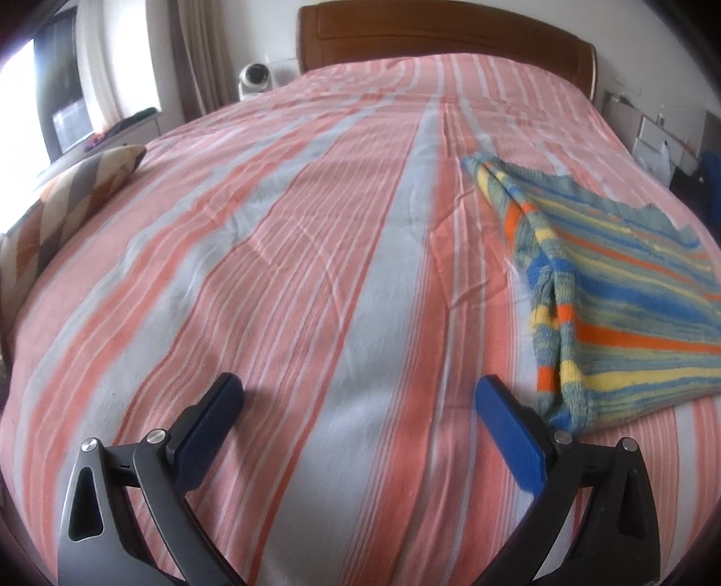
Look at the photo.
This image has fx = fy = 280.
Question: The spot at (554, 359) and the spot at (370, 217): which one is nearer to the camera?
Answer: the spot at (554, 359)

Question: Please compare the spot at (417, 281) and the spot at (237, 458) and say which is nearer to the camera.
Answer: the spot at (237, 458)

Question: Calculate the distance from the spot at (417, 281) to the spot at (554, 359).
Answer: 2.8 in

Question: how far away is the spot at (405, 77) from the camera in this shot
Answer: 37.2 in

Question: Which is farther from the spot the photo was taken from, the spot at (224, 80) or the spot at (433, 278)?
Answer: the spot at (224, 80)

